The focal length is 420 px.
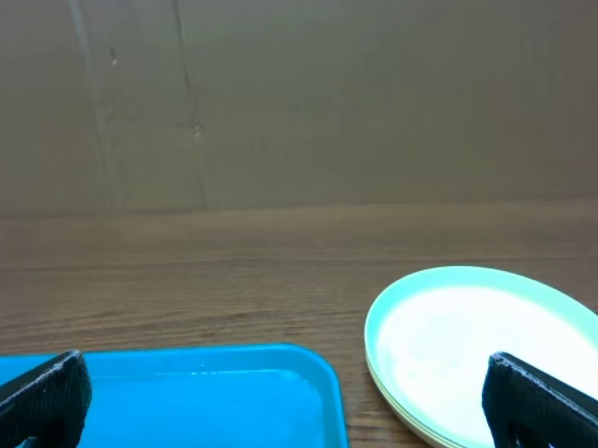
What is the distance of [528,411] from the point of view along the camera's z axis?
0.08 meters

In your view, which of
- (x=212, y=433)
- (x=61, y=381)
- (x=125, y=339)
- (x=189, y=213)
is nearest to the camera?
(x=61, y=381)

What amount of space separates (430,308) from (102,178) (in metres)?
0.52

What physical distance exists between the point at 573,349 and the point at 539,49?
1.302 feet

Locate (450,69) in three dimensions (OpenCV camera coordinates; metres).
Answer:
(0.200, -0.205, 0.551)

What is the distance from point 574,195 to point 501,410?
65.0cm

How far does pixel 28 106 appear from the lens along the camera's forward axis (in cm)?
59.0

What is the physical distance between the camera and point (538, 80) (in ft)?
1.82

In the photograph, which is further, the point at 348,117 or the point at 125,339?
the point at 348,117

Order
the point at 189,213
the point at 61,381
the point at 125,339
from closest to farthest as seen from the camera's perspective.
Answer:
the point at 61,381, the point at 125,339, the point at 189,213

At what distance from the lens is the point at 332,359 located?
1.141 ft

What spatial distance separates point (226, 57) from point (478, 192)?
413 millimetres

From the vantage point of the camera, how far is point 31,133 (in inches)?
23.92

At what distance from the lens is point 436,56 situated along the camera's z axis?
1.788 ft

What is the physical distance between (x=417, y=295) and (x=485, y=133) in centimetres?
31.9

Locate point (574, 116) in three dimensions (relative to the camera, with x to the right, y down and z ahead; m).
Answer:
(0.376, -0.147, 0.573)

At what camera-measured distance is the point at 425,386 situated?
312 millimetres

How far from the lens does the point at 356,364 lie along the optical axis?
0.34m

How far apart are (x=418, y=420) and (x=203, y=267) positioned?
304 millimetres

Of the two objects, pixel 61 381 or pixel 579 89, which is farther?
pixel 579 89

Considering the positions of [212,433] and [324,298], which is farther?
[324,298]

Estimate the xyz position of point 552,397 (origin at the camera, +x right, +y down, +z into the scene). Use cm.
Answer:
(4.4, 3.0, 7.3)

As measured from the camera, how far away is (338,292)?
0.43m
